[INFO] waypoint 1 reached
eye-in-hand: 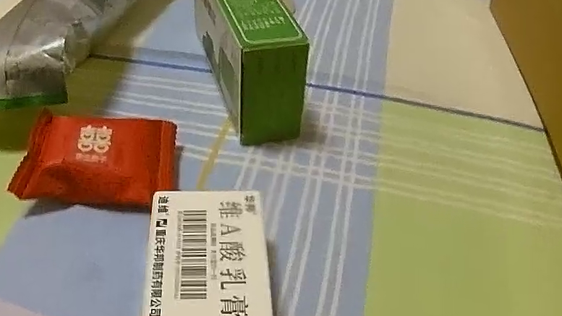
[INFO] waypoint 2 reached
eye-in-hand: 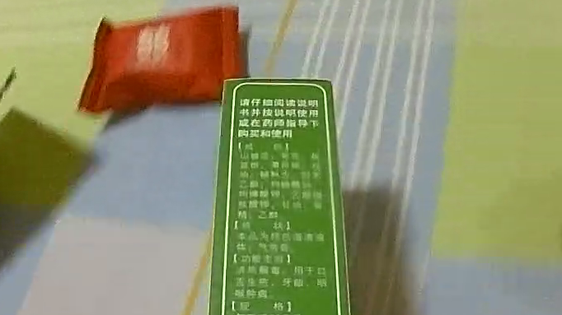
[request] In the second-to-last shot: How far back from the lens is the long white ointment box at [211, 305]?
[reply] 14.3 cm.
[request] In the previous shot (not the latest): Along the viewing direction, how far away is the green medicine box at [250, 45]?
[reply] 21.3 cm.
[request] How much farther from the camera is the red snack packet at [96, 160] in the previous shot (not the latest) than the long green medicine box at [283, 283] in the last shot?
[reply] 10.2 cm.
